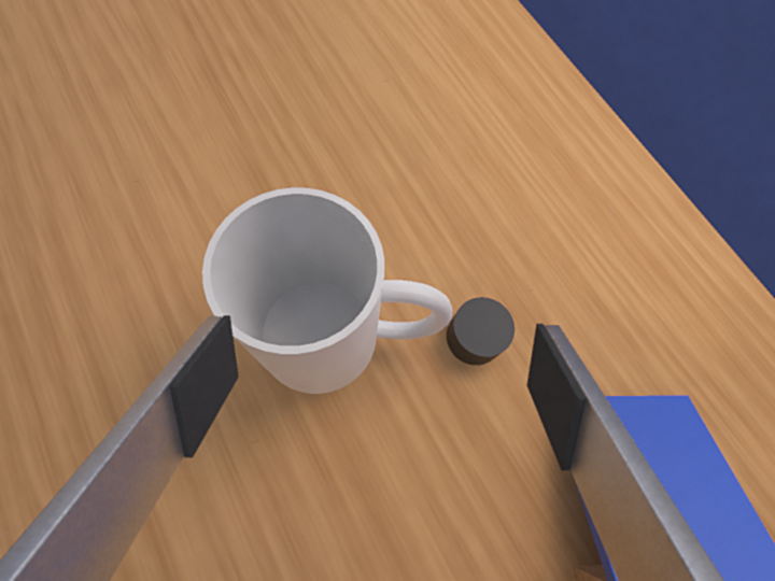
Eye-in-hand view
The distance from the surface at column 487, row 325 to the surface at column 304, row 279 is 116mm.
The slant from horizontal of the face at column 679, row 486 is 26 degrees.
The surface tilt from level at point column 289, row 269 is 90 degrees.
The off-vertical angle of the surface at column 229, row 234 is 1 degree.
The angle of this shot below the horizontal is 70 degrees.
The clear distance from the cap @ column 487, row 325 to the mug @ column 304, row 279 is 17mm.
